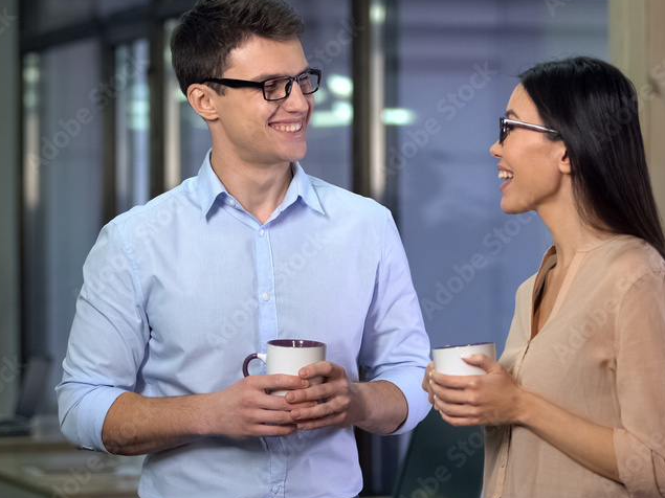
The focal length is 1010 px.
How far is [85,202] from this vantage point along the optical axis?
6.94 metres

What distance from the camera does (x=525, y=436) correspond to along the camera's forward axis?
145 cm

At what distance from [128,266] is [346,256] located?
37cm

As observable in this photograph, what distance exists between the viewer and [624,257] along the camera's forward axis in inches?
55.6

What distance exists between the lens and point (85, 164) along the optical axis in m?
6.94

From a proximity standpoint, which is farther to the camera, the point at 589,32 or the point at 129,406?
the point at 589,32

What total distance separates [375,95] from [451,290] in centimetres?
94

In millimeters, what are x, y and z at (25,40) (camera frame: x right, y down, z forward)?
(-2327, -1586, 7687)

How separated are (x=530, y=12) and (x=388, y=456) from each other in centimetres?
197

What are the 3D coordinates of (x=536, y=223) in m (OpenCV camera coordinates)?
(0.74, -0.09, 3.65)

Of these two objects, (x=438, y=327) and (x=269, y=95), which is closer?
(x=269, y=95)

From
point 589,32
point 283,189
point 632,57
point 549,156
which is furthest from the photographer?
point 589,32

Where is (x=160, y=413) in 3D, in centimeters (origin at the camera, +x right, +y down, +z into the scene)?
(-26, 25, 156)

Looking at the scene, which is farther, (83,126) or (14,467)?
(83,126)

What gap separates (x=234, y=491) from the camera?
162 cm

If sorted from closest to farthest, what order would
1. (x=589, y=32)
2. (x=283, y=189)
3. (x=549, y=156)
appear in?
(x=549, y=156) < (x=283, y=189) < (x=589, y=32)

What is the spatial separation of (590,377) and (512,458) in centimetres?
17

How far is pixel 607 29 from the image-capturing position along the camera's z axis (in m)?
3.41

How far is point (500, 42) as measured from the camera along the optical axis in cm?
385

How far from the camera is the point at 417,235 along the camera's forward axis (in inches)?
166

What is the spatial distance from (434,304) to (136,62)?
10.1 feet

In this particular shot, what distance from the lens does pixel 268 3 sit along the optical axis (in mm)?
1697

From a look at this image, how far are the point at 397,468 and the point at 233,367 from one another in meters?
2.84
